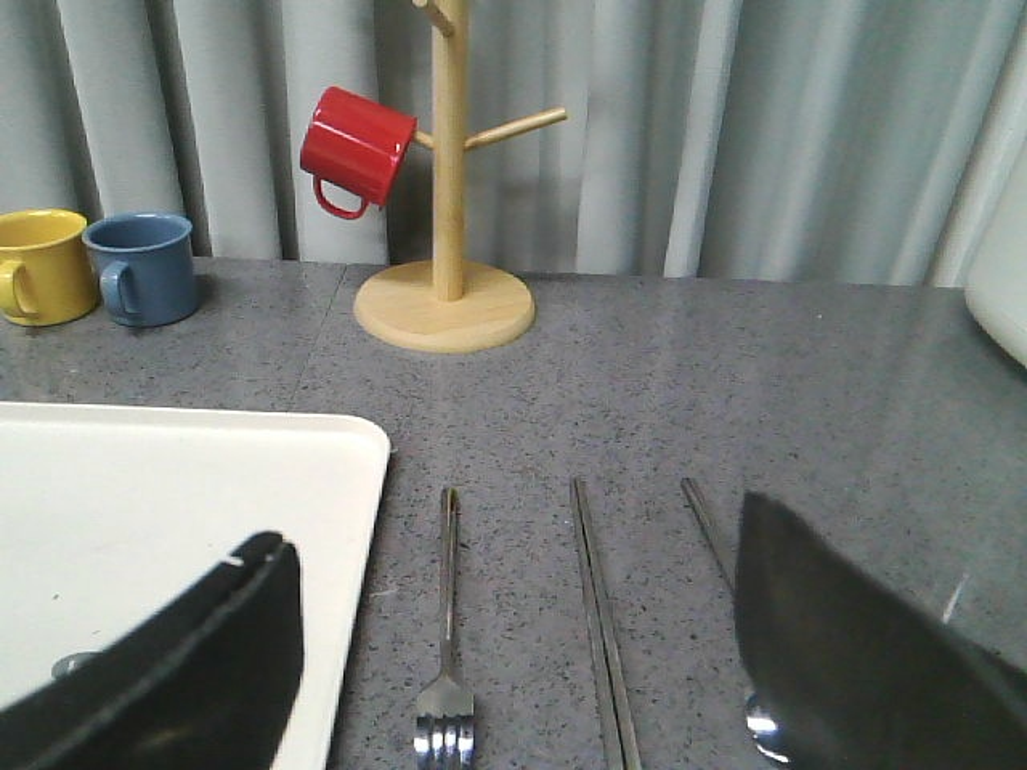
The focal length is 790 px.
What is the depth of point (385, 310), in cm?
62.9
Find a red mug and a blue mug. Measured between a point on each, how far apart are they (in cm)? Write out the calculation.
Red mug: at (358, 140), depth ≈ 57.2 cm
Blue mug: at (140, 252), depth ≈ 58.1 cm
Offset across the image ≈ 17.9 cm
Depth offset = 58.1 - 57.2 = 0.9 cm
Total distance = √(offset across the image² + depth offset²) = √(17.9² + 0.9²) = 17.9 cm
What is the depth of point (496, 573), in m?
0.413
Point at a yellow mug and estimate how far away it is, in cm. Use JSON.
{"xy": [48, 281], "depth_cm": 59.1}
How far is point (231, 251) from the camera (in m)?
0.730
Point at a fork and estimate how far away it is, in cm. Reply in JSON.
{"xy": [443, 733], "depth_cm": 32.8}
